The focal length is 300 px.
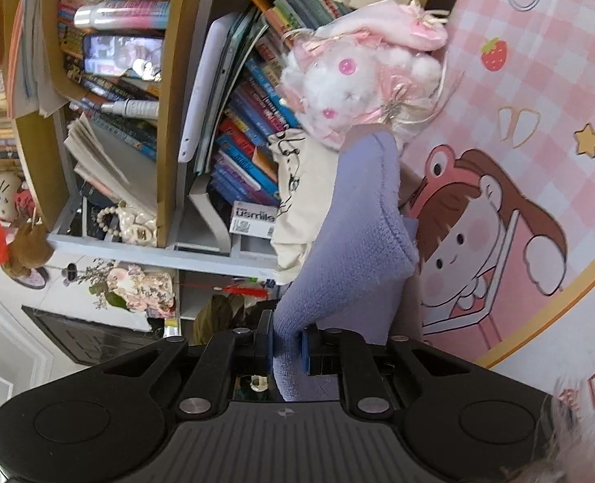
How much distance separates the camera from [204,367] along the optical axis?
0.234 ft

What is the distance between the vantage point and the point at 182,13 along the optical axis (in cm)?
27.2

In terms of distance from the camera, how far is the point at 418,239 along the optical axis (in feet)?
1.058

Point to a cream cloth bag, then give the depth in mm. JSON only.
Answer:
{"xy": [298, 202], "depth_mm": 508}

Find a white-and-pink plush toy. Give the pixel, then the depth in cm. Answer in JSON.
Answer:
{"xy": [359, 80], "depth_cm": 28.3}

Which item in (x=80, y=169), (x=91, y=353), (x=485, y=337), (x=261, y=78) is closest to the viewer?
(x=485, y=337)

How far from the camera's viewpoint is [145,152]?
0.492 metres

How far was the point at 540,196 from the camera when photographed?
17.3 cm

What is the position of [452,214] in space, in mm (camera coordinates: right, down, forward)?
(154, -26, 272)

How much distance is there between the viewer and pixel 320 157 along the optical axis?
42.8cm

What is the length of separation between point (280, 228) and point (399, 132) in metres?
0.284

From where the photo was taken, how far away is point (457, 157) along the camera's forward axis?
26.9cm

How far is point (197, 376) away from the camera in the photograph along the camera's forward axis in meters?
0.066

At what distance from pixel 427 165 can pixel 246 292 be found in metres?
0.566

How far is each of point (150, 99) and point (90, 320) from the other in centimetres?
159.9

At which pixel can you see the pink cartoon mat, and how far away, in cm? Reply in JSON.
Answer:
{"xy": [517, 186], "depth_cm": 19.6}

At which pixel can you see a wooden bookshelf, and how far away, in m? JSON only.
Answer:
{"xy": [164, 137], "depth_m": 0.400}

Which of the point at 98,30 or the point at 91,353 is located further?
the point at 91,353

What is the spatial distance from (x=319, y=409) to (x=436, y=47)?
1.170ft

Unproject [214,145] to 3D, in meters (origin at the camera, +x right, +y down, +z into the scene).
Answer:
(-0.146, -0.172, 0.507)

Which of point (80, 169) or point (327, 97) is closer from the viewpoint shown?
point (327, 97)
